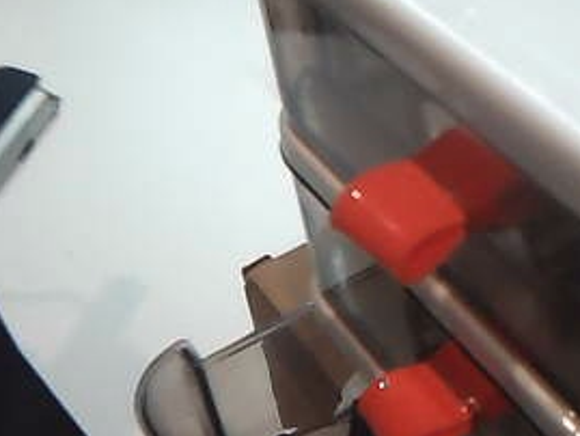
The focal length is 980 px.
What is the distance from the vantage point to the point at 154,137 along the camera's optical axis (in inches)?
20.43

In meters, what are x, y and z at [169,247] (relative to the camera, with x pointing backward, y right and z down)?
(-0.458, -0.053, 0.013)

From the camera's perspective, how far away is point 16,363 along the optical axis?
0.712 ft

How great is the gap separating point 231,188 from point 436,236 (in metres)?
0.349

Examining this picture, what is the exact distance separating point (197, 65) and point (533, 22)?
0.453 m

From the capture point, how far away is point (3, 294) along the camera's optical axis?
45.3 centimetres

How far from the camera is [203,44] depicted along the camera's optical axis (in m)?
0.576

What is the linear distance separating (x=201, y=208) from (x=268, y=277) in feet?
0.560

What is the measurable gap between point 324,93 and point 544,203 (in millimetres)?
58

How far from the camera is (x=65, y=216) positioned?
484 mm

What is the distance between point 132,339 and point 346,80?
0.282 meters

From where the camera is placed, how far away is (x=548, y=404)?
0.137 meters

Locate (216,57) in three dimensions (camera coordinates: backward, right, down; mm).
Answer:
(-565, -41, -91)

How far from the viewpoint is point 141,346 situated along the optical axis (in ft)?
1.371

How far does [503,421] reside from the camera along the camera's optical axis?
160 millimetres

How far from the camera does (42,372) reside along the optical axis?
0.417 meters

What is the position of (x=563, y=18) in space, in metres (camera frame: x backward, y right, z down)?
(-0.121, 0.035, -0.025)
